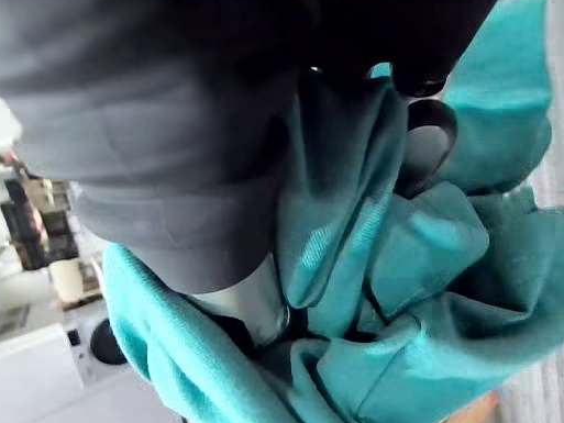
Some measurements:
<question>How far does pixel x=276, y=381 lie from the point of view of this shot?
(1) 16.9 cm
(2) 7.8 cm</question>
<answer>2</answer>
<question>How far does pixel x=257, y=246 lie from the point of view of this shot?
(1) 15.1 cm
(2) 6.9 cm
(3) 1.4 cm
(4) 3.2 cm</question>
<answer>2</answer>
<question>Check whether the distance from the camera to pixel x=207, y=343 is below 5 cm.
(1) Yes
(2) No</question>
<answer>2</answer>
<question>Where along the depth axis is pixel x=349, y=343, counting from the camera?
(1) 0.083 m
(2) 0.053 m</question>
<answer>1</answer>
